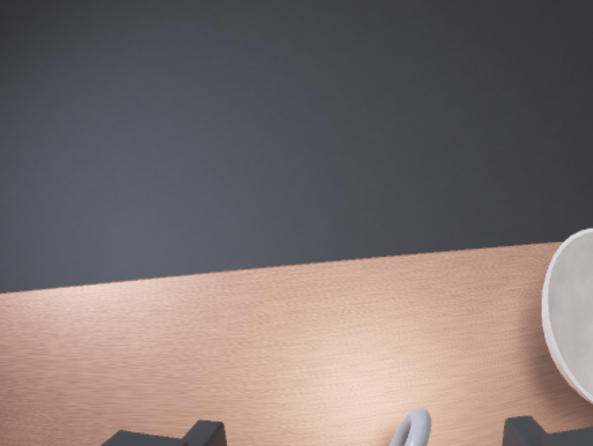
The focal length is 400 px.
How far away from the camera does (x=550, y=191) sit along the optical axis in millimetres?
1436

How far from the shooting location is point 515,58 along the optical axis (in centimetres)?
192.9

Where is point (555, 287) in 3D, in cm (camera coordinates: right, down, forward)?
(19.2, 4.5, 25.4)

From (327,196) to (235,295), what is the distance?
1.208 metres

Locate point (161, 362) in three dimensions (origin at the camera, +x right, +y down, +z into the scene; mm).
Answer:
(-99, 96, 267)

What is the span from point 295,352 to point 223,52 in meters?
2.074

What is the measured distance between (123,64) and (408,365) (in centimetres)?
236.4

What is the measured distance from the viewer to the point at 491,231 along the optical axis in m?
1.354

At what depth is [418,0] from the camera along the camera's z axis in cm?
227.5

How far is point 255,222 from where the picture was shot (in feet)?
4.734

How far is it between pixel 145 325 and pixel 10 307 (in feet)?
0.492

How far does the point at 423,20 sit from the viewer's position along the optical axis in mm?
2128

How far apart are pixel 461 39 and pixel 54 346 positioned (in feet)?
7.755

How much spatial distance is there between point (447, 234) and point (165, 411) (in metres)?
1.281

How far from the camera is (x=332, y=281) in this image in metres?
0.289

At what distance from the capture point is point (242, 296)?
11.37 inches

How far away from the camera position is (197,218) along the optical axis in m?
1.474

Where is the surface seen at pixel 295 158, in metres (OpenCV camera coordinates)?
(-0.008, -0.253, 1.586)
